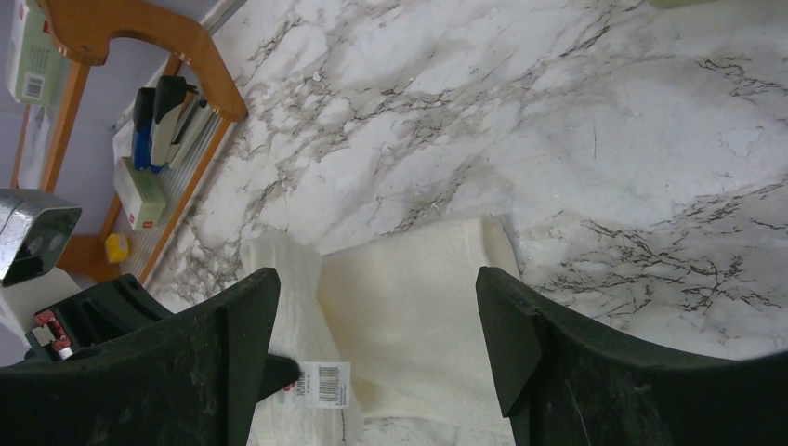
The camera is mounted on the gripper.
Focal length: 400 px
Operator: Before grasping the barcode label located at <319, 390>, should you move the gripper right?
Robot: No.
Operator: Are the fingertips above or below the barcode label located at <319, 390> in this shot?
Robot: In the shot, the fingertips are above the barcode label located at <319, 390>.
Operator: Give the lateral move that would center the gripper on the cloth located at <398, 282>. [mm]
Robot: Best guess: 9 millimetres to the right.
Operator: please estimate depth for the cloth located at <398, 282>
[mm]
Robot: Estimated at 341 millimetres.
